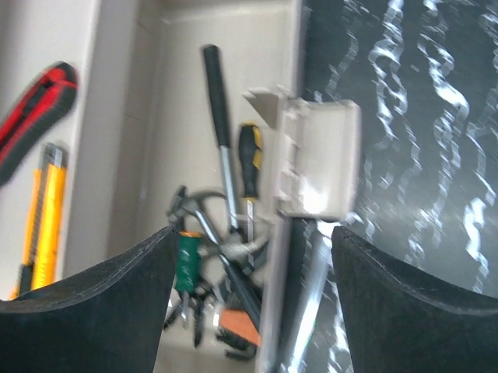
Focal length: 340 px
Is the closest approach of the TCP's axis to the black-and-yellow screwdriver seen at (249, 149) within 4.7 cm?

no

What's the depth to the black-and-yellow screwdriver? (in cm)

35.3 cm

